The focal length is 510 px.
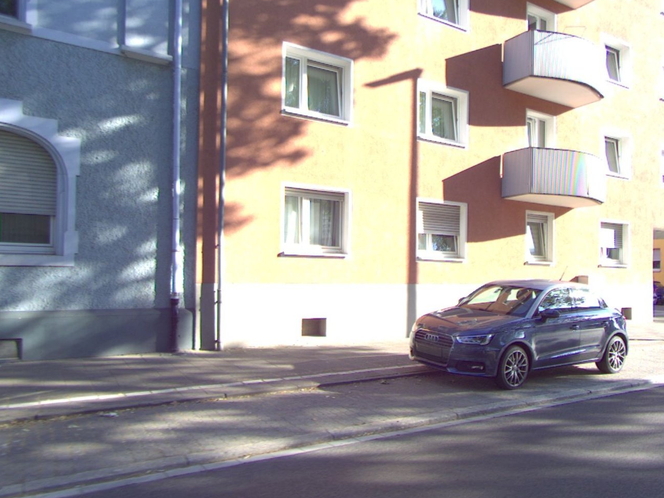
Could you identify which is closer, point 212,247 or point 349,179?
point 212,247

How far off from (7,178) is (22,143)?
1.86ft

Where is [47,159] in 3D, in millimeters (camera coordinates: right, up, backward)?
(-4519, 1364, -8026)

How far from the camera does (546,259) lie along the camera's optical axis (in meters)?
14.1

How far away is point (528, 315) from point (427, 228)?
508cm

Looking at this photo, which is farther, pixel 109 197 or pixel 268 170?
pixel 268 170

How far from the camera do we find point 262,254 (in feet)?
31.5

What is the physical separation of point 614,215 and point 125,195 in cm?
1424

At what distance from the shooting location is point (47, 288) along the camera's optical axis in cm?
781

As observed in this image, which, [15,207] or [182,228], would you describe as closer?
[15,207]

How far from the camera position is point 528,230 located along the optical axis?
567 inches

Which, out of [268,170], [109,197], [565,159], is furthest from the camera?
[565,159]

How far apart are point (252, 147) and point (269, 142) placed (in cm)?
37

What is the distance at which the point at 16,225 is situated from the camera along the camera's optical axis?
8.10 metres

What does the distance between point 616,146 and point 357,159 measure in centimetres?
1029

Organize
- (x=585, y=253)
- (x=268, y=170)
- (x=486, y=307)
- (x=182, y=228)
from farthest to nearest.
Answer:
1. (x=585, y=253)
2. (x=268, y=170)
3. (x=182, y=228)
4. (x=486, y=307)

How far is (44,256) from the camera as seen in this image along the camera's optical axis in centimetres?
779

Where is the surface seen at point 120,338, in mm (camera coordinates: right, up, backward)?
(-3464, -1414, -8246)

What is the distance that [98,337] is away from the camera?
811 cm

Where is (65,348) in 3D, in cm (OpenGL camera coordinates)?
(-417, -150, -784)

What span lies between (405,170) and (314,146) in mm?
2367

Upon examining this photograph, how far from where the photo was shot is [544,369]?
809 cm

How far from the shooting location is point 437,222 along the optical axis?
12.3 m
